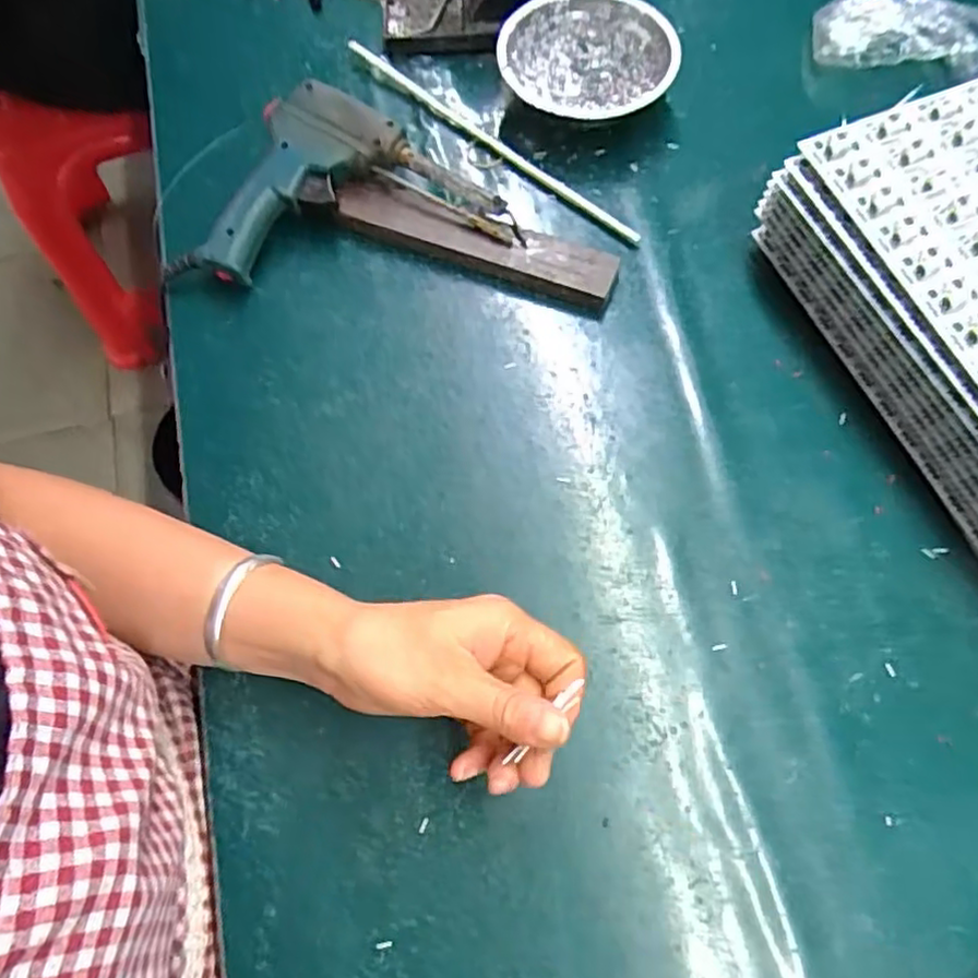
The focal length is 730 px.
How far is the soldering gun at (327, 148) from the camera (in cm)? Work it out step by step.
Edges: (164, 280), (483, 189)
True span ≈ 23.7 cm
Apparent span = √((483 − 164)² + (280 − 189)²) = 332 px
Distance from the camera = focal length × true span ÷ apparent span = 730 × 23.7 ÷ 332 = 52.1 cm
